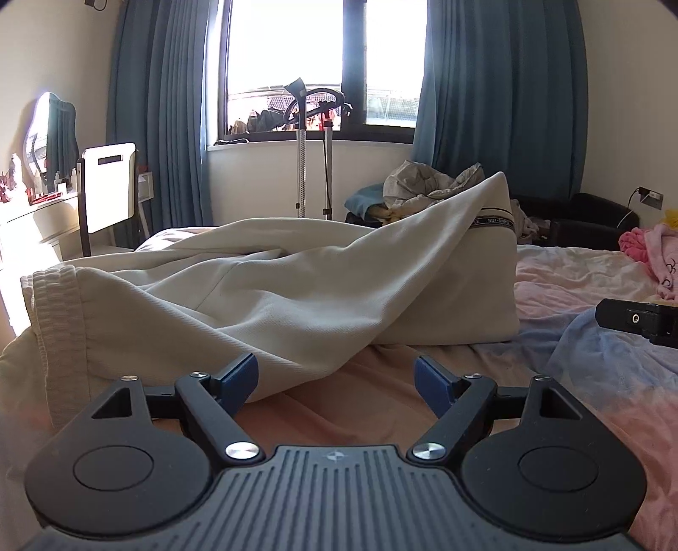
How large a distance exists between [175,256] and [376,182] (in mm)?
1486

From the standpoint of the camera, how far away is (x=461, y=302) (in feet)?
1.149

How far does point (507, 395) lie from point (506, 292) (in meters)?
0.323

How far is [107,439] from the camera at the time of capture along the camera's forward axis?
53 mm

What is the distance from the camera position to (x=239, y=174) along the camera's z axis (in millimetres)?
1684

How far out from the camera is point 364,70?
61.60 inches

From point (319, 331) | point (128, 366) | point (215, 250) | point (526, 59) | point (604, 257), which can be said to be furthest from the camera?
point (526, 59)

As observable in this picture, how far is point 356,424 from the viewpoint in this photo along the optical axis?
0.239m

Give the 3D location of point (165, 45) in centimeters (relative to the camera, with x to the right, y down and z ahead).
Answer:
(-99.2, -139.1, 125.7)

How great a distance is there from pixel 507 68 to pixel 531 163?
608mm

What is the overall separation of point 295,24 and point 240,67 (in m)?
0.444

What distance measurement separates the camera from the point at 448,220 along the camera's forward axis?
34.8 centimetres

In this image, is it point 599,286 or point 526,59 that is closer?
point 599,286

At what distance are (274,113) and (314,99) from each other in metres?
0.636

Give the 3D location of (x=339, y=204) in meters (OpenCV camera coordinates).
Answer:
(0.018, -0.433, 1.716)

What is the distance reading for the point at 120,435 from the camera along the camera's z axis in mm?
56

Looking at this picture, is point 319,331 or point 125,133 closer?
point 319,331

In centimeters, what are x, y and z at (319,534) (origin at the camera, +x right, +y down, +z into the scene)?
(-0.3, 4.0, 3.9)

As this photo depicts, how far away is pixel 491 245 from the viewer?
0.365 metres

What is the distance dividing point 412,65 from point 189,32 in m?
1.337

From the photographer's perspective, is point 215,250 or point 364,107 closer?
point 215,250

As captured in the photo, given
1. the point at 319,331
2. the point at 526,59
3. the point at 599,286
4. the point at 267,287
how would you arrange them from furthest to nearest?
the point at 526,59 > the point at 599,286 > the point at 267,287 > the point at 319,331

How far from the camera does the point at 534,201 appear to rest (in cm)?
163.6
